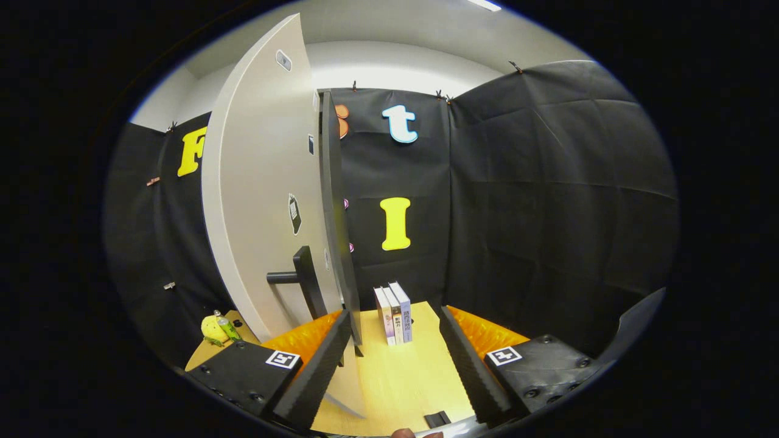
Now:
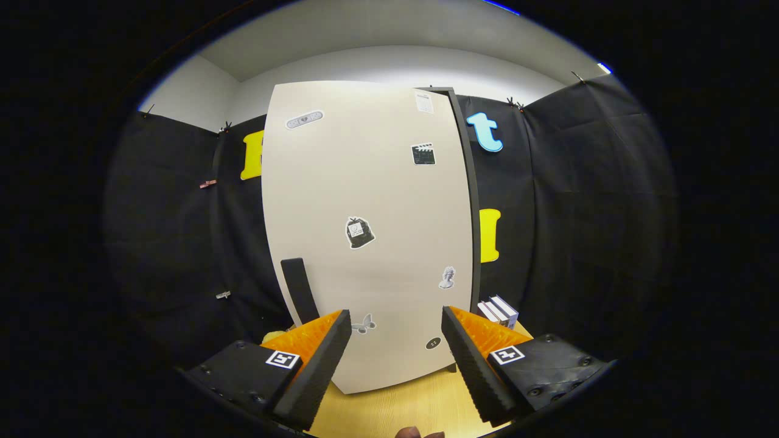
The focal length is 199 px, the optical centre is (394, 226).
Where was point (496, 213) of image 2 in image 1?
[406, 201]
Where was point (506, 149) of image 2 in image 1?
[422, 140]
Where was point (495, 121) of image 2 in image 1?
[413, 113]
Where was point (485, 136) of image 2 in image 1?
[399, 128]
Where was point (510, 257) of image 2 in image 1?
[424, 245]
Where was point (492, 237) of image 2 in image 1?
[401, 225]
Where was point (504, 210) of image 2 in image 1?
[414, 198]
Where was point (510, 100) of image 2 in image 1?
[438, 92]
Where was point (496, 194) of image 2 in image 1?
[407, 184]
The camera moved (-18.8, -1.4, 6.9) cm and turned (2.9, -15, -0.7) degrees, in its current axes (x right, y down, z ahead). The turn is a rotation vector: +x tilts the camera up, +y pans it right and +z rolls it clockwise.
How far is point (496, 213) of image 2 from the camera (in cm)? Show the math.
Match in image 1: (406, 201)
Lens distortion: too large to triangulate
Depth by eye ≈ 89.7 cm
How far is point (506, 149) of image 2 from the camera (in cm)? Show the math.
Match in image 1: (422, 140)
Lens distortion: too large to triangulate
Depth by eye ≈ 86.4 cm
